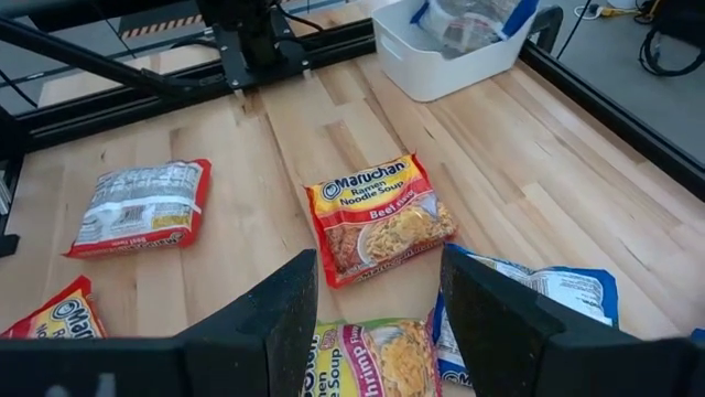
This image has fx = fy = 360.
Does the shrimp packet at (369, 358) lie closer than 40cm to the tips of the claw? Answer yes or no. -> Yes.
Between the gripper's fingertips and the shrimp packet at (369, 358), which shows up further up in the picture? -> The gripper's fingertips.
